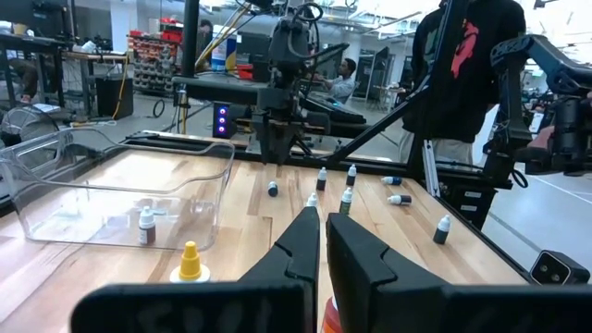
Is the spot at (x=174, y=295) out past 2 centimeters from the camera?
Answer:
yes
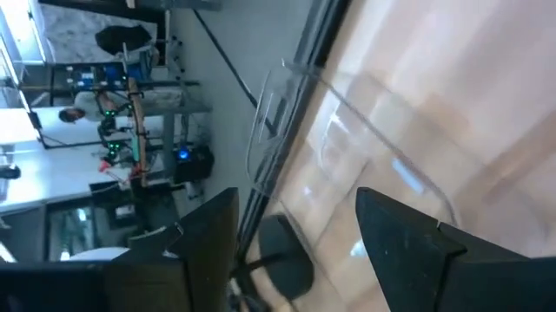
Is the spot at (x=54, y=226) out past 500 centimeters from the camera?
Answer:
no
